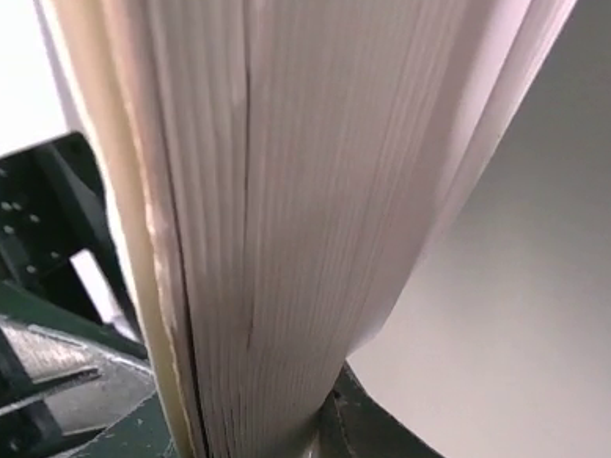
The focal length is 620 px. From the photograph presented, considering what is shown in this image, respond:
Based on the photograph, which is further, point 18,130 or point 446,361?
point 18,130

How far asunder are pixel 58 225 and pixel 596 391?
0.220 m

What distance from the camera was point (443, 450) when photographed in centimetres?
8.3

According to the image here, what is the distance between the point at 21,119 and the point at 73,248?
599mm

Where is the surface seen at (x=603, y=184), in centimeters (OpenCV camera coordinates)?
(9.5, -1.4, 20.1)

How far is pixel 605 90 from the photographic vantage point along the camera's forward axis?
0.194 metres

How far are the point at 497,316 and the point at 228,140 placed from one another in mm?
213

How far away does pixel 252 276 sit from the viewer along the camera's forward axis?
0.075 meters

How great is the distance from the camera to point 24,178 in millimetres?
251

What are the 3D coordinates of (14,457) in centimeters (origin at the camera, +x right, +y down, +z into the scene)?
(-10.0, 7.9, 20.3)

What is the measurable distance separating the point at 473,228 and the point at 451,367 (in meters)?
0.071

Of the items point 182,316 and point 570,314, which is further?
point 570,314

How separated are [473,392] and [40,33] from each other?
28.83 inches

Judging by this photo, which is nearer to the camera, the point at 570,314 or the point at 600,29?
the point at 600,29

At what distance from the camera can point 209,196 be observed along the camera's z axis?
63 mm

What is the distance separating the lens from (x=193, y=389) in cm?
8.0

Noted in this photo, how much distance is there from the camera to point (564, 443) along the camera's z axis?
23.6 cm

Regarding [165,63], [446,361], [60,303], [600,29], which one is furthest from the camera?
[446,361]

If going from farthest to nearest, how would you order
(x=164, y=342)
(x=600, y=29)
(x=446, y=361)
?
(x=446, y=361), (x=600, y=29), (x=164, y=342)

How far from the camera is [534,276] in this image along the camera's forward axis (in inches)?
9.10

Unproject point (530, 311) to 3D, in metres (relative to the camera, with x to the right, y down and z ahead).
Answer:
(0.086, 0.032, 0.237)

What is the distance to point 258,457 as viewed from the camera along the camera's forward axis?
10.5 centimetres
